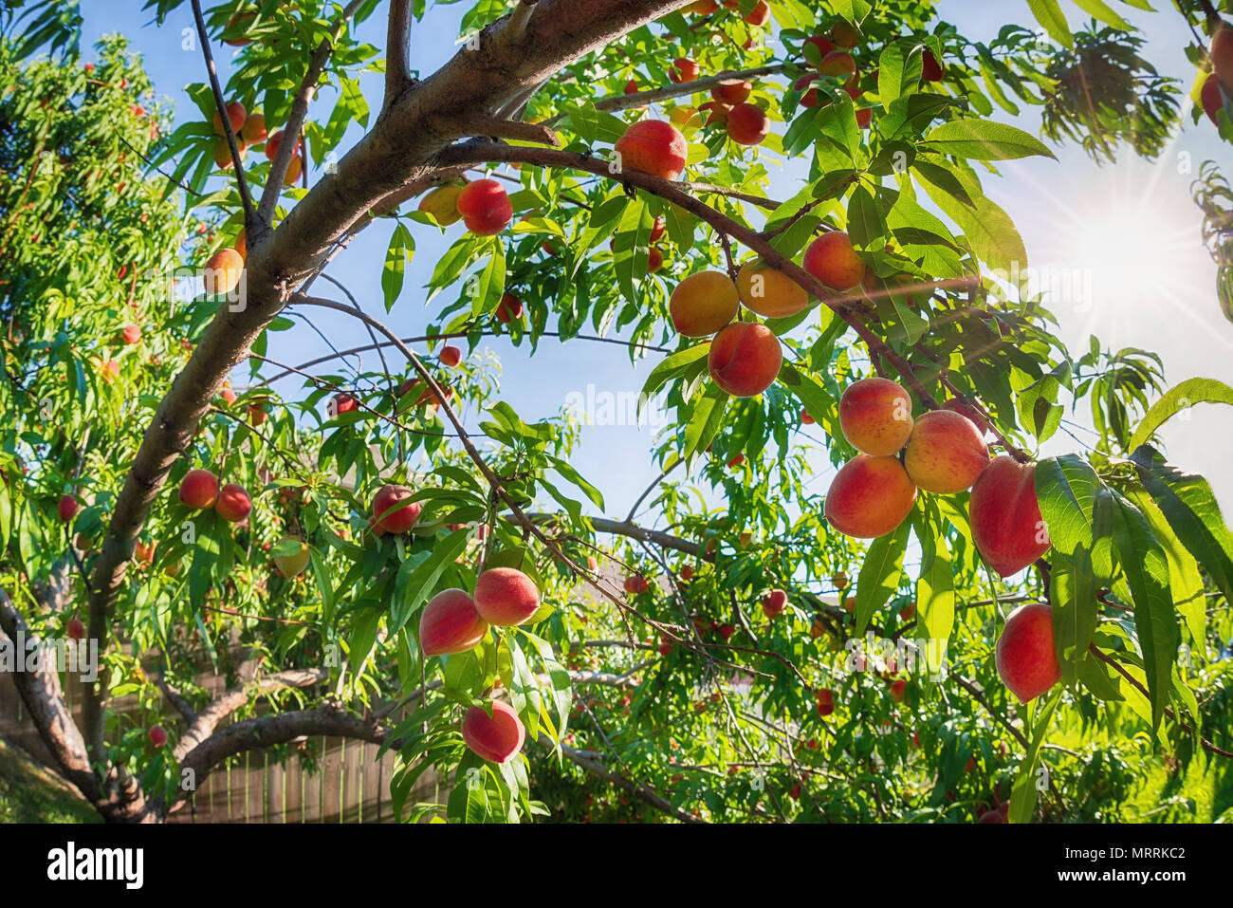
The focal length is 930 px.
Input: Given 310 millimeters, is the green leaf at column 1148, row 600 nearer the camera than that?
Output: no
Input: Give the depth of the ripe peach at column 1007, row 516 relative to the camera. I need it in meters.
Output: 0.616 meters
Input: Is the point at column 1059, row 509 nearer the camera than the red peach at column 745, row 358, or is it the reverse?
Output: the point at column 1059, row 509
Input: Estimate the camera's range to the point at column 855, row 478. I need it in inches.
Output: 27.4 inches
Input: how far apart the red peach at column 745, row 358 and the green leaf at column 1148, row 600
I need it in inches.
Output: 14.3 inches
